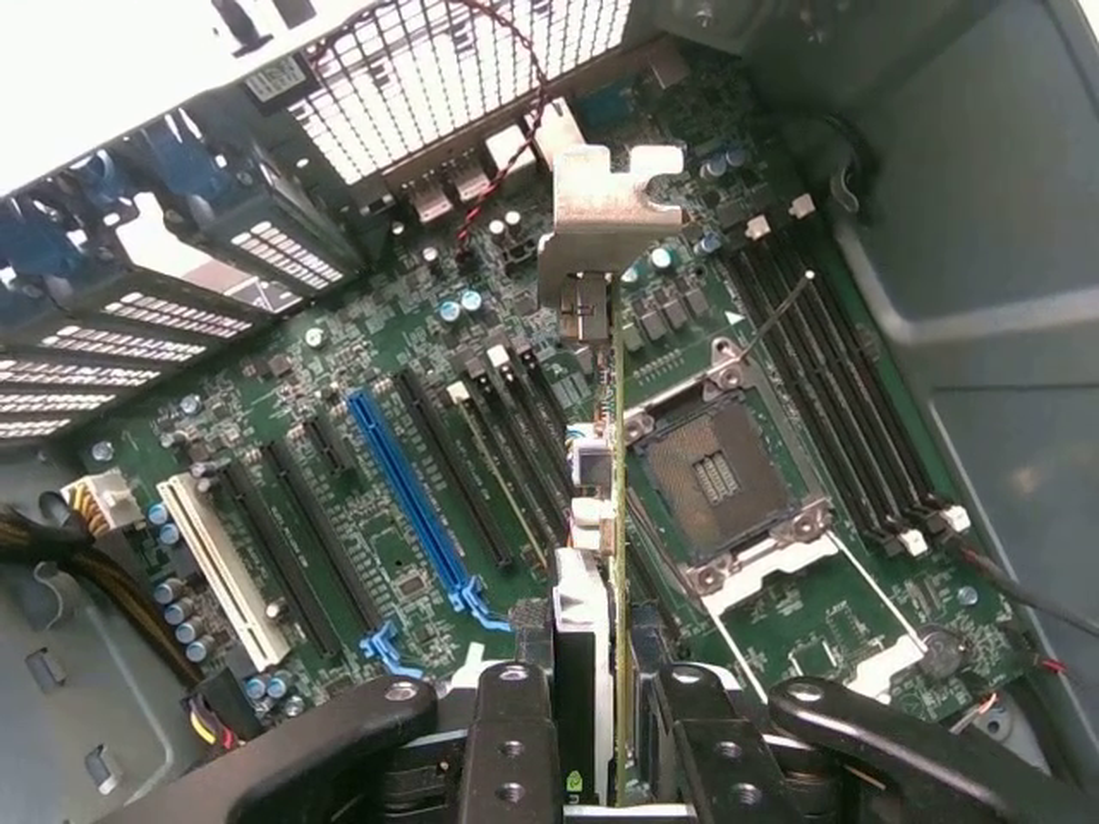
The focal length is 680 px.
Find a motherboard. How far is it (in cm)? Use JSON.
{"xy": [356, 481], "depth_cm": 28.3}
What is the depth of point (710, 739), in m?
0.089
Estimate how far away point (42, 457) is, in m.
0.268
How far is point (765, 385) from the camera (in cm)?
28.6
